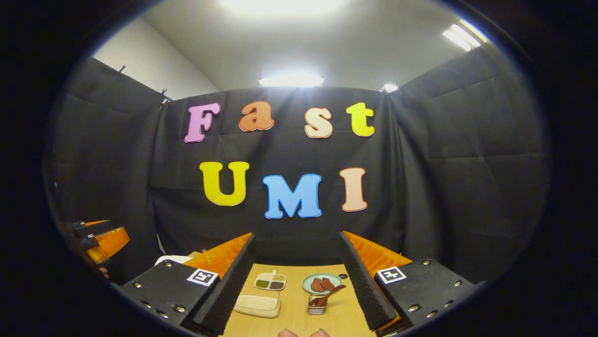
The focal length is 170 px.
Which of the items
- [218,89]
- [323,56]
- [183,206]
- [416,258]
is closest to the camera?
[416,258]

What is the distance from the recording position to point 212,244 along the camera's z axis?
865 millimetres

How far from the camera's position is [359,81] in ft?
8.22

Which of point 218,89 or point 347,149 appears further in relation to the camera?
point 218,89

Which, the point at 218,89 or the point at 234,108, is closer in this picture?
the point at 234,108

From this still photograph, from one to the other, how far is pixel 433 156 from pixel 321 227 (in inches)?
31.85

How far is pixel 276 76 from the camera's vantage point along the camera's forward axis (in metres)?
2.41

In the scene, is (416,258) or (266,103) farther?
(266,103)

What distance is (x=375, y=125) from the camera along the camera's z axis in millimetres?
1032

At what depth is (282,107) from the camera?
1004 mm

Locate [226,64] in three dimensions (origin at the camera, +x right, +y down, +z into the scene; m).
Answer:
(-1.123, -1.813, 1.880)

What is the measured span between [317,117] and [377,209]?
778 mm

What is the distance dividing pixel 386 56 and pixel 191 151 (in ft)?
9.33

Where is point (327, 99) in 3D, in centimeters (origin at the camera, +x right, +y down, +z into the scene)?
(19.9, -54.3, 105.3)

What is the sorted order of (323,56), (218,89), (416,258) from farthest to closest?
1. (218,89)
2. (323,56)
3. (416,258)

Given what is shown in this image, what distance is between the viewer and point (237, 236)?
2.946 feet

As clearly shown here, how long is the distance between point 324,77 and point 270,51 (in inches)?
44.28

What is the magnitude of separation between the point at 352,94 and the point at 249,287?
1.53m

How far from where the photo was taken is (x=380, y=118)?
1035 mm

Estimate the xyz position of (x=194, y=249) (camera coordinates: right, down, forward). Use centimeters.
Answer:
(-75.3, 67.1, 88.0)

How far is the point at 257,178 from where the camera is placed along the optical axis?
938 millimetres

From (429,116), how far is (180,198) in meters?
1.64

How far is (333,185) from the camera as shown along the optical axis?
0.98 m
